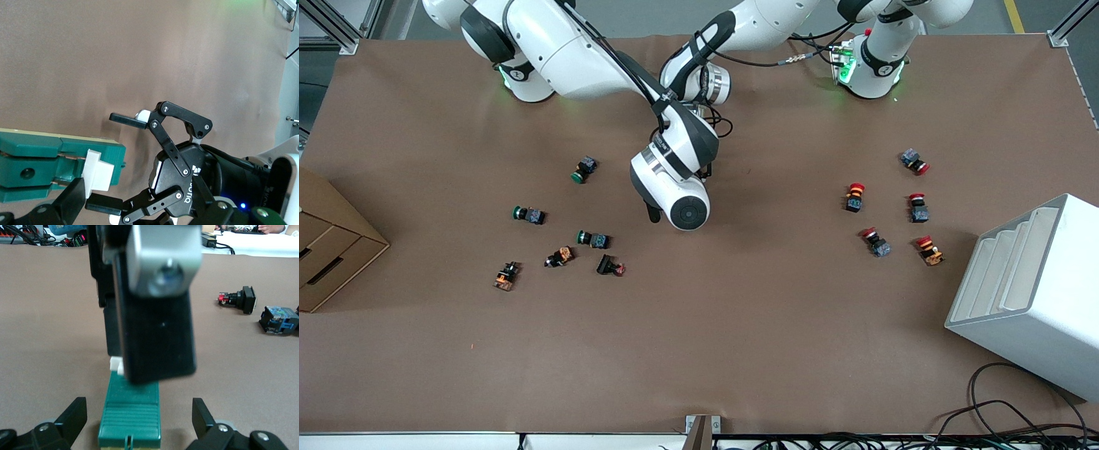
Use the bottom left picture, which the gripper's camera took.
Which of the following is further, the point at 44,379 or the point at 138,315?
the point at 44,379

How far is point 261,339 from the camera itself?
26.8cm

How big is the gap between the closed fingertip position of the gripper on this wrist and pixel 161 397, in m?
0.027

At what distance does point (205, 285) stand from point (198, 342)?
8.77 inches

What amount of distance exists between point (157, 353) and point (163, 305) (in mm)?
20

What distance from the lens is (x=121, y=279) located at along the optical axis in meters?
0.071

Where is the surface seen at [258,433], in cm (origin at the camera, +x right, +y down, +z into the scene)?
(5.9, 5.1, 9.8)

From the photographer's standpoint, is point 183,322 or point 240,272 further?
point 240,272

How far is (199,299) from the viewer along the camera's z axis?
0.359 metres

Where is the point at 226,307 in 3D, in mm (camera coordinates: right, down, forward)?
(143, -61, 341)

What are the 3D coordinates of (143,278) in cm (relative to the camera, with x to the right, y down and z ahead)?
(-0.3, -2.1, 6.4)

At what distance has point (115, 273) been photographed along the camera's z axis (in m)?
0.072

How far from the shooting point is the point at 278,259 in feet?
2.157

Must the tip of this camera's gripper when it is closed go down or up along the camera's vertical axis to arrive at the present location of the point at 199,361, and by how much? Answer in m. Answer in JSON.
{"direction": "up", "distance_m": 0.035}

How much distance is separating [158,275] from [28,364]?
0.675ft

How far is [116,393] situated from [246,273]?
52.6cm

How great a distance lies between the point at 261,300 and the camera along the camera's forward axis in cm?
37.4

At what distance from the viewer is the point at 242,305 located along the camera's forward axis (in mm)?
329

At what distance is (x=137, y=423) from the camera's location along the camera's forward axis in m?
0.128

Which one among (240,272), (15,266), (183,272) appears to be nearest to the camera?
(183,272)

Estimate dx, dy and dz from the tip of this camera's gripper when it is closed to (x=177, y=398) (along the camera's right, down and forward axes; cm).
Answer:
(3.7, -0.4, 1.7)

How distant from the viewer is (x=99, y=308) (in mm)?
309

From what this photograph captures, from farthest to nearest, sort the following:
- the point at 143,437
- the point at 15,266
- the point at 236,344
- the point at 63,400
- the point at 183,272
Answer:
the point at 15,266 → the point at 236,344 → the point at 63,400 → the point at 143,437 → the point at 183,272

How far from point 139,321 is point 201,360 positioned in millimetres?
169

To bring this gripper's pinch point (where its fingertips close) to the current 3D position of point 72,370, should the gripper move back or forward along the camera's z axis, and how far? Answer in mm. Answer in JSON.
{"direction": "forward", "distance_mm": 36}

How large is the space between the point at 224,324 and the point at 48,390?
259 mm

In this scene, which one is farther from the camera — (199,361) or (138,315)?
(199,361)
